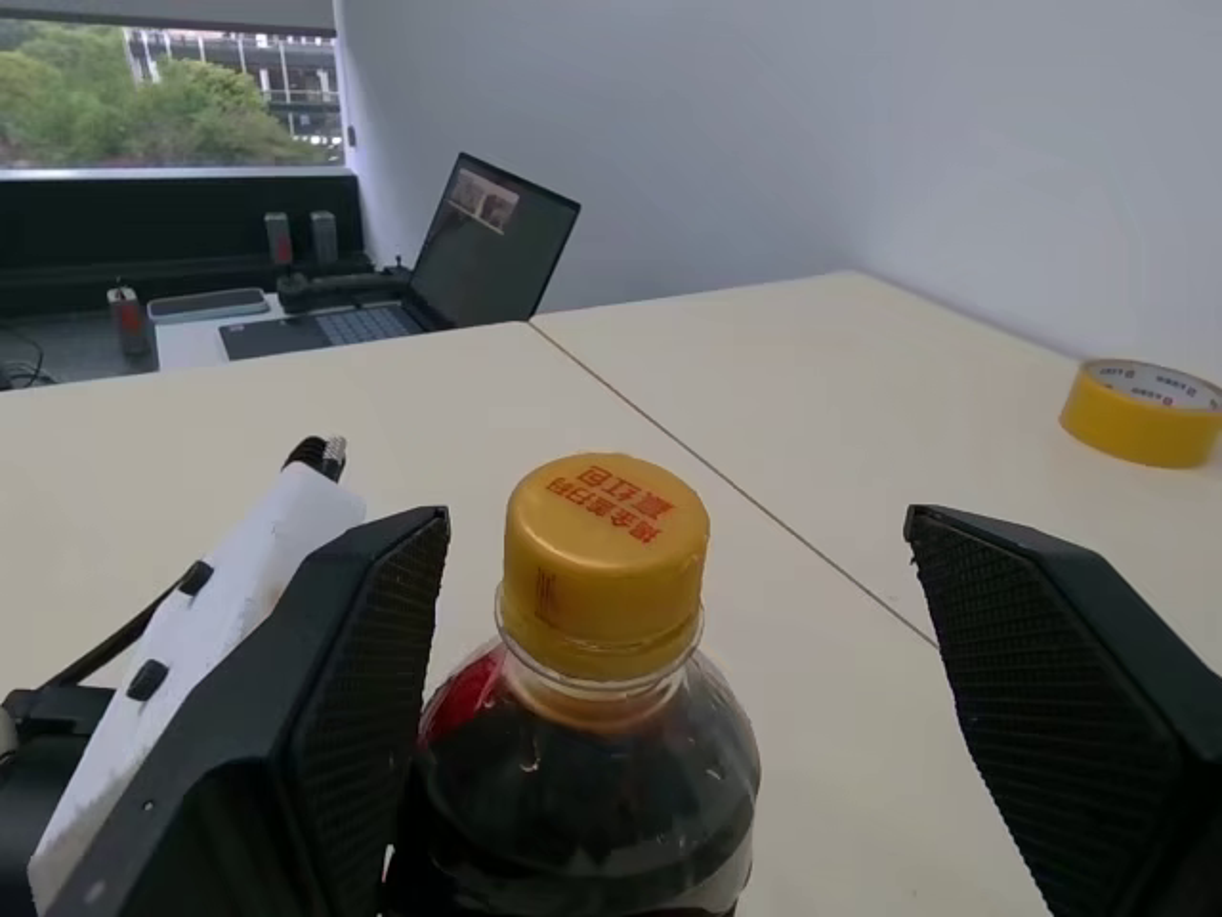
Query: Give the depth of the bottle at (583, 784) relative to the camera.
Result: 3.7 in
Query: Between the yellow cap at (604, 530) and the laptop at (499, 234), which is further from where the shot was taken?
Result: the laptop
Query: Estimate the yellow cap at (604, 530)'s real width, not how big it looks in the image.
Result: 0.9 in
